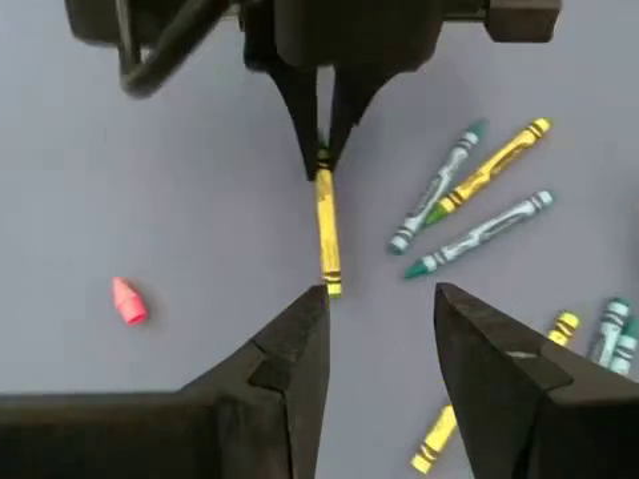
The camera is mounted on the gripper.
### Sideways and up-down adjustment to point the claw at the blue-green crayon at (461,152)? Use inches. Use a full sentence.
Pointing the fingers straight at the blue-green crayon at (461,152) calls for a shift of 2.2in to the right and 0.6in up.

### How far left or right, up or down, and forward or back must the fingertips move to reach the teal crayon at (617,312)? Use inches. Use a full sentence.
Relative to the jaws and in their own frame, the teal crayon at (617,312) is 5.0in to the right, 2.1in down and 3.6in forward.

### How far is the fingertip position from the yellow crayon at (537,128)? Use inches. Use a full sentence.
The gap between the jaw tips and the yellow crayon at (537,128) is about 7.1in.

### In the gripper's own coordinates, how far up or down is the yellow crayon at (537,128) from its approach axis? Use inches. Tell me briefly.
It's 1.1in up in the gripper's frame.

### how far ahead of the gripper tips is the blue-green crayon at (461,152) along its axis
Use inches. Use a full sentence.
To be level with the blue-green crayon at (461,152), the gripper must still advance 5.7in.

